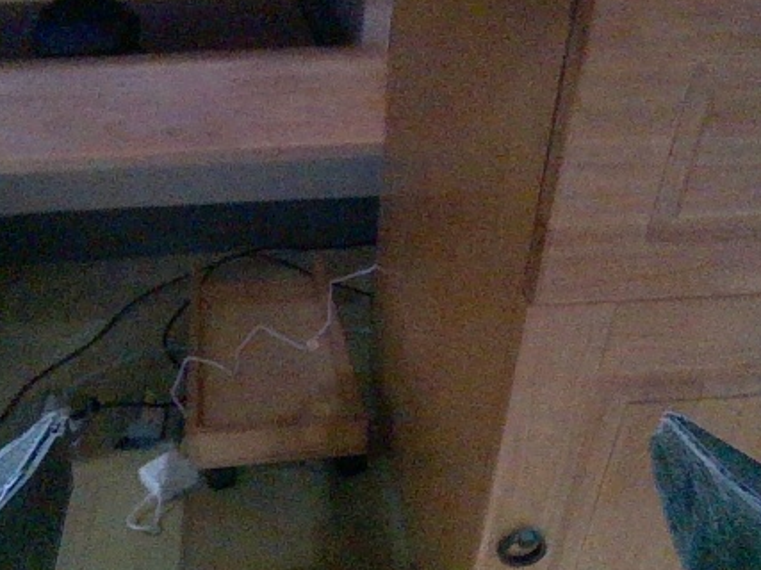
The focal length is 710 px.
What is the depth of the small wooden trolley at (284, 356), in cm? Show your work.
Physical size ≈ 26.5 cm
Endpoints: (188, 364), (350, 351)
Size in pixels = √((350 − 188)² + (364 − 351)²) = 163 px
Distance from the camera = focal length × physical size / size in pixels = 710 × 26.5 / 163 = 115.4 cm
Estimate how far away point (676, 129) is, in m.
0.39
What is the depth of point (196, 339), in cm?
120.9
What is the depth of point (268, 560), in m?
0.92
